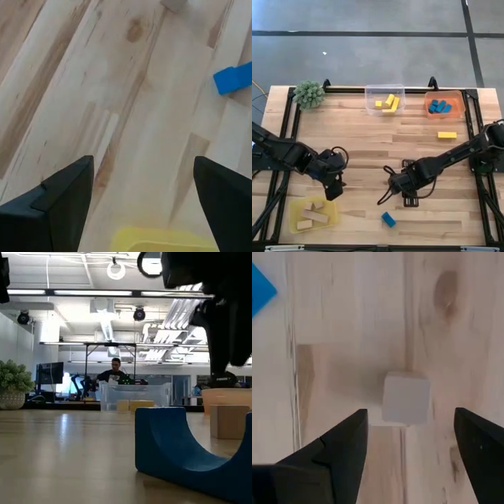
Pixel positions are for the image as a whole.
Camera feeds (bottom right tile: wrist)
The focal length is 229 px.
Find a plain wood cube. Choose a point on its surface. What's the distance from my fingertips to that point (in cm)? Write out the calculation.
Where the fingertips would meet: at (414, 417), depth ≈ 10.9 cm
Plain wood cube: at (405, 397), depth ≈ 14.7 cm
Forward = object depth − fingertip depth = 14.7 − 10.9 = 3.8 cm
Right of the fingertips ≈ -0.2 cm
Down from the fingertips ≈ -0.6 cm
Total distance = √(forward² + right² + down²) = √(3.8² + (-0.2)² + (-0.6)²) = 3.9 cm
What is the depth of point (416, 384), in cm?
14.6
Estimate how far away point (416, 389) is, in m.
0.146
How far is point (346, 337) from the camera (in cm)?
16.9
